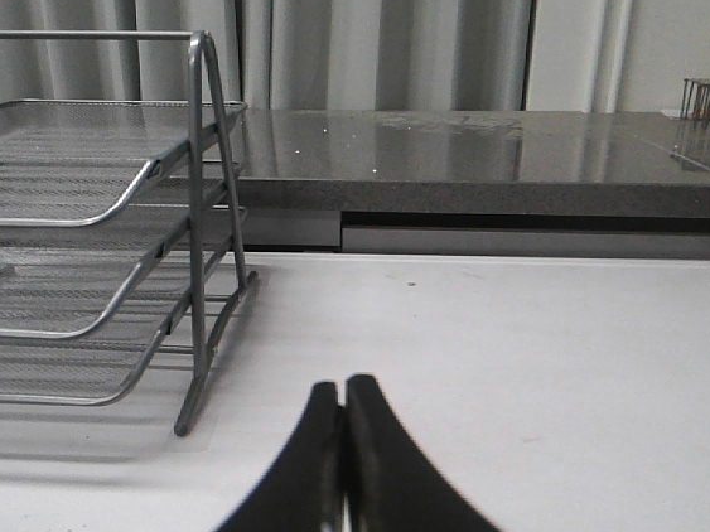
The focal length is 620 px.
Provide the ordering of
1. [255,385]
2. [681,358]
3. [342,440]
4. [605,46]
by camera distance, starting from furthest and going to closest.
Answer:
1. [605,46]
2. [681,358]
3. [255,385]
4. [342,440]

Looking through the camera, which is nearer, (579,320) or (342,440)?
(342,440)

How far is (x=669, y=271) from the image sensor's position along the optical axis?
723mm

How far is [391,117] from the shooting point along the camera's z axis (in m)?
1.183

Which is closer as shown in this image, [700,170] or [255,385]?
[255,385]

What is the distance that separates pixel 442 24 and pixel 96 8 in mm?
708

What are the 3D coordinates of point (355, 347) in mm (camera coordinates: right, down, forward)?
(0, 72, 554)

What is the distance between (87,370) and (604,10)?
1.116m

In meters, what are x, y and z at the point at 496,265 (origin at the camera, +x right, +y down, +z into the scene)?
(0.165, -0.001, 0.731)

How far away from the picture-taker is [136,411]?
0.461m

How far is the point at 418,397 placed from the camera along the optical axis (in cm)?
48.4

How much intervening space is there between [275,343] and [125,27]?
39.07 inches

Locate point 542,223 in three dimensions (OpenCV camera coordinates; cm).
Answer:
(22.6, -5.1, 75.6)

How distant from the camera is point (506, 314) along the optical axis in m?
0.617

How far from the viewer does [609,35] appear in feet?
3.947

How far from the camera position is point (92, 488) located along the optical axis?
1.273 feet

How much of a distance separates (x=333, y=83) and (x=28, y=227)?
1.045 meters

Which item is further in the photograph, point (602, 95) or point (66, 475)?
point (602, 95)

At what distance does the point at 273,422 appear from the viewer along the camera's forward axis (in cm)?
45.1

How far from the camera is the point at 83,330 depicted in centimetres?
36.1

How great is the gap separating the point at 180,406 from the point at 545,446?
0.264 m

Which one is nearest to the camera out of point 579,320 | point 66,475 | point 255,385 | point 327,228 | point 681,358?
point 66,475

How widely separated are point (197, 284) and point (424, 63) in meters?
0.975
